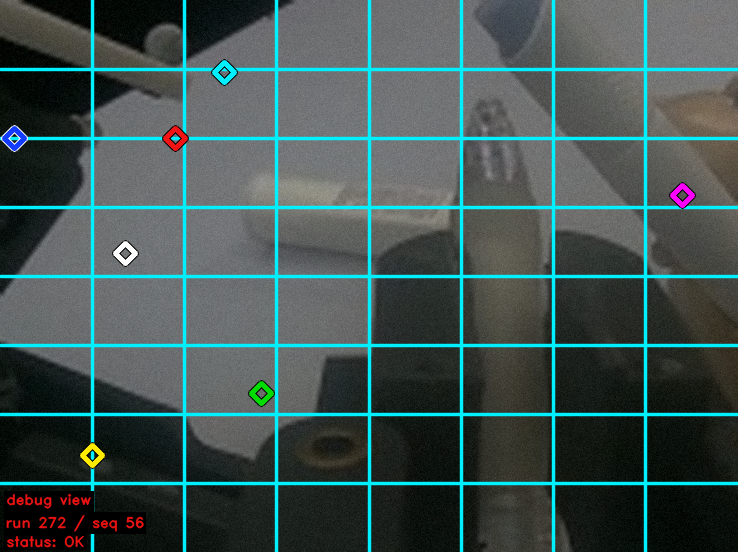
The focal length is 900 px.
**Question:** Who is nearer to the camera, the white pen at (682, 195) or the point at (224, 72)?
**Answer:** The white pen at (682, 195).

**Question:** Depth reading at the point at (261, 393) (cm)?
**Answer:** 27.6 centimeters.

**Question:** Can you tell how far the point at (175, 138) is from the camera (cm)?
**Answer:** 42.7 centimeters.

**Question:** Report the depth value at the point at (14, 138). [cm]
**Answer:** 13.2 centimeters.

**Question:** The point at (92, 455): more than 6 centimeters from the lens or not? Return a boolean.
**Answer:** True

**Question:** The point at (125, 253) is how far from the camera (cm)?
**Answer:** 35.8 centimeters.

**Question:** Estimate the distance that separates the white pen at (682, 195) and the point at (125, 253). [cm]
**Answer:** 26.6 centimeters.

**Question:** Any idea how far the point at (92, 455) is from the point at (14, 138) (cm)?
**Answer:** 4.7 centimeters.

